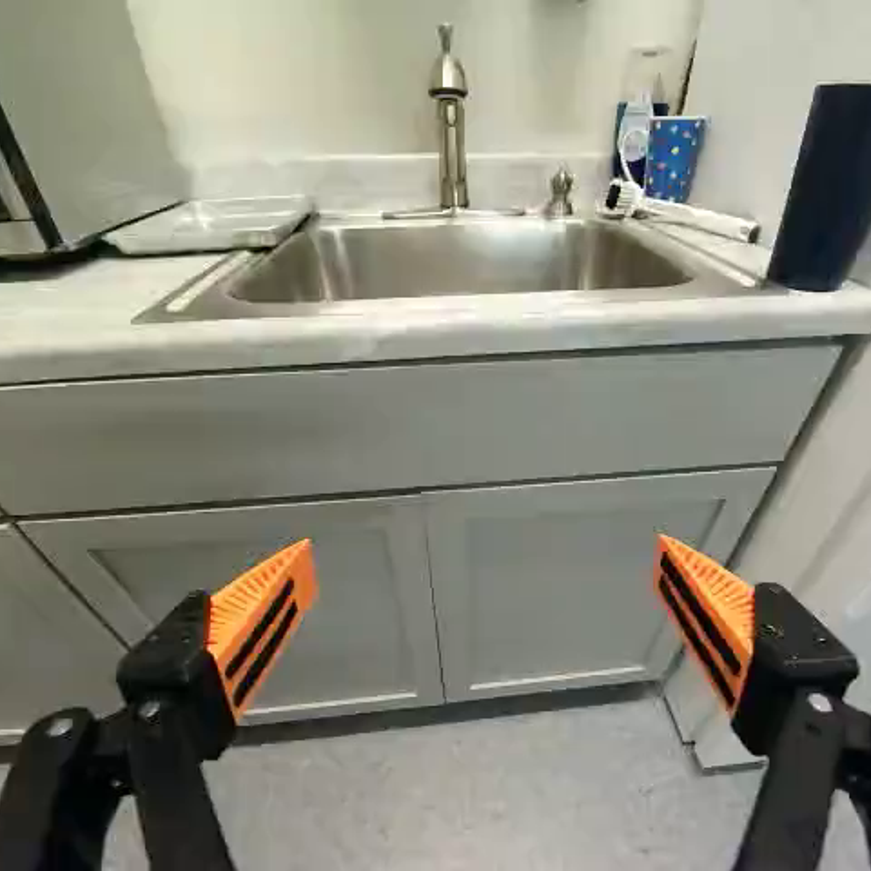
Do you know how wide the smaller blue dotted cup at (675, 135) is? A rough figure will do.
Answer: 77 millimetres
So how far away from us is the dark cup at (861, 126) in this picture? A rough figure will do.
Answer: 347 millimetres
i need the depth for the white-handled brush at (628, 200)
A rough figure will do.
Answer: 734 millimetres
